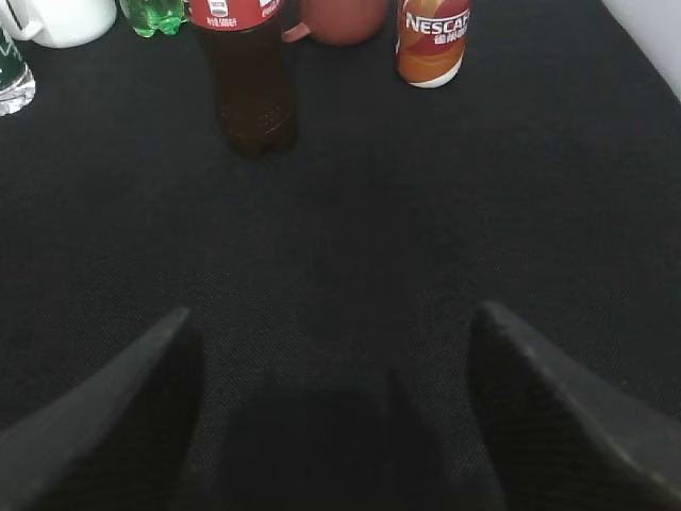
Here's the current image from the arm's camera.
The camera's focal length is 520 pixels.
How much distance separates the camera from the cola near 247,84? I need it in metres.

0.338 m

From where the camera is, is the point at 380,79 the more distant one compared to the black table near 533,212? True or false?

true

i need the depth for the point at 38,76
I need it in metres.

0.450 m

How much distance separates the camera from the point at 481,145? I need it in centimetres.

37.9 cm

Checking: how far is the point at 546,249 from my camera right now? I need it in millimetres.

328 mm

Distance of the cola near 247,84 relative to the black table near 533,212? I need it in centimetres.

20.4 cm

